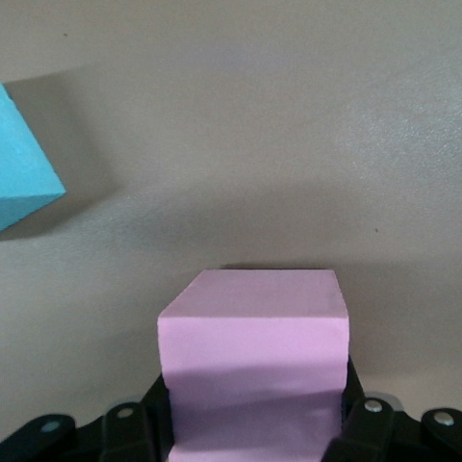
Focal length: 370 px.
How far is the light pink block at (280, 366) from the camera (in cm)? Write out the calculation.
Physical size: about 5.9 cm
Endpoints: (162, 366), (346, 366)
Size in the image = 346 - 162 = 184 px
Depth = focal length * physical size / size in the image = 370 * 5.9 / 184 = 11.9 cm
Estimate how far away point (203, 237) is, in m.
0.186
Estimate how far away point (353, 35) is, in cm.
16.7
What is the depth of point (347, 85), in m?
0.170
